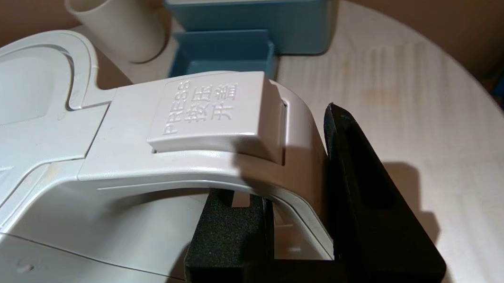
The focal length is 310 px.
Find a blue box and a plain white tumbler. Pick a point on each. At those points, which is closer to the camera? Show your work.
Blue box: at (296, 14), depth ≈ 29.2 cm
Plain white tumbler: at (130, 39), depth ≈ 36.8 cm
Comparison: 29.2 < 36.8
Closer: blue box
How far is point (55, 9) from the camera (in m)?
0.458
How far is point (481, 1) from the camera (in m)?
0.470
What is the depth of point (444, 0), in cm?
46.5
